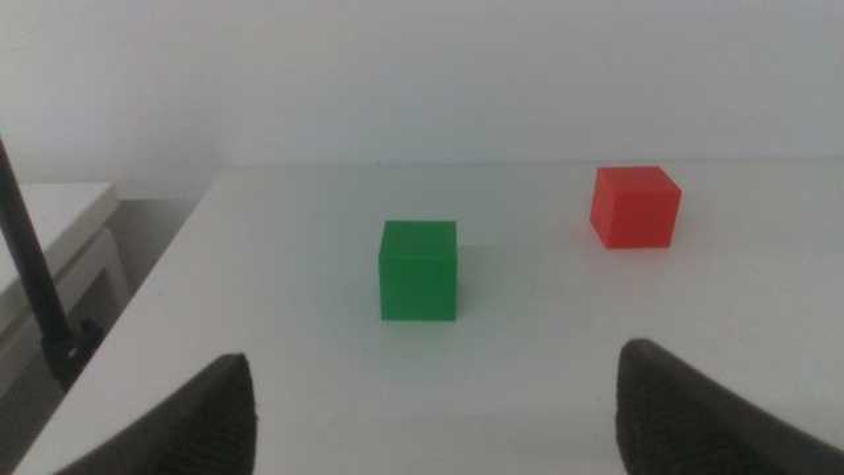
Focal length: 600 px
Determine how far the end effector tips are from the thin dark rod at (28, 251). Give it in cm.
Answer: 36.2cm, roughly.
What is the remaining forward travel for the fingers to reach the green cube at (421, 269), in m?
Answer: The green cube at (421, 269): 0.252m.
